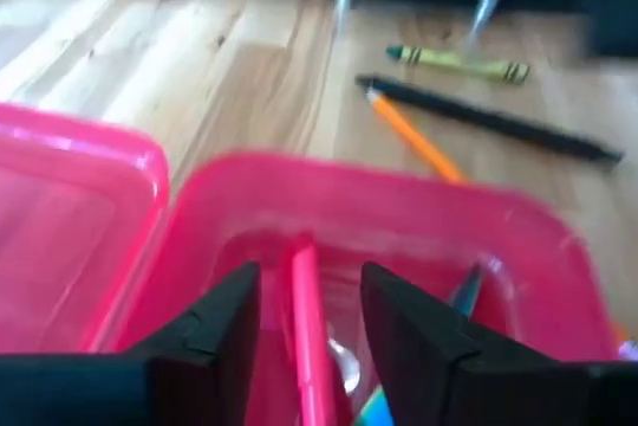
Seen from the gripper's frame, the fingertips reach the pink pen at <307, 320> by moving 1mm left, 23mm down and 15mm forward.
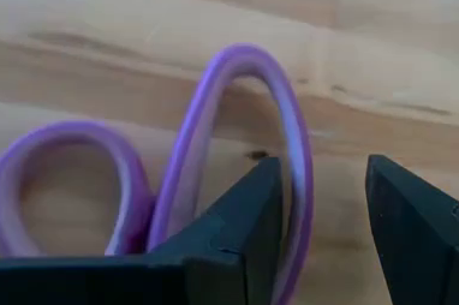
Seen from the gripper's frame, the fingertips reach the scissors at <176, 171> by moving 38mm left, 6mm up and 10mm back.
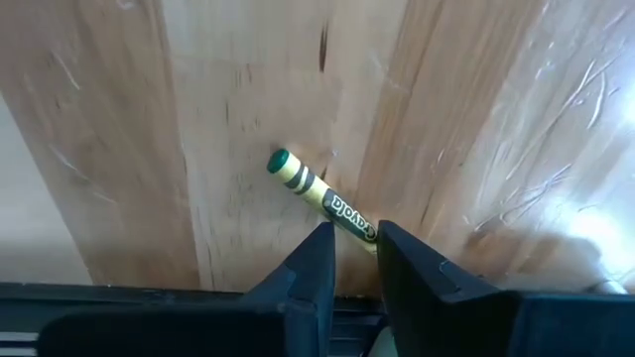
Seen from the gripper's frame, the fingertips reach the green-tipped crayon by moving 11mm left, 16mm up and 3mm back.
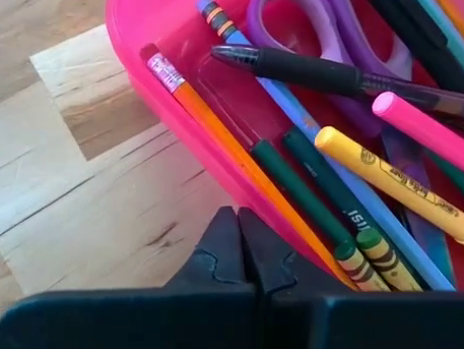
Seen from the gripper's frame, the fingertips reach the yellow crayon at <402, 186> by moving 53mm right, 13mm up and 3mm forward.
